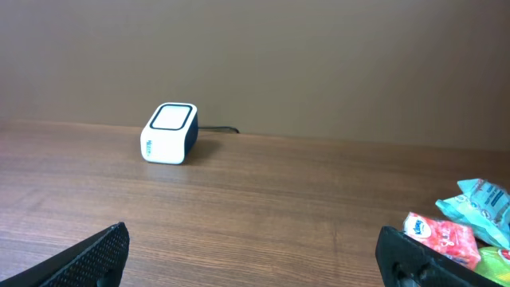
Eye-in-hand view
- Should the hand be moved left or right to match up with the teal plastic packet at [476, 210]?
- Right
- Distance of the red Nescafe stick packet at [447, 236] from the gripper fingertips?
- 12.8 inches
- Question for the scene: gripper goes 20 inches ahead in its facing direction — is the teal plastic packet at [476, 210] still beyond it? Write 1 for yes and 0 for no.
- 0
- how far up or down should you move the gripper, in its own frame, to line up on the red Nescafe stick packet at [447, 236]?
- Down 6.2 inches
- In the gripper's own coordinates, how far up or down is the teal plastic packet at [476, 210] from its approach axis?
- Down 5.6 inches
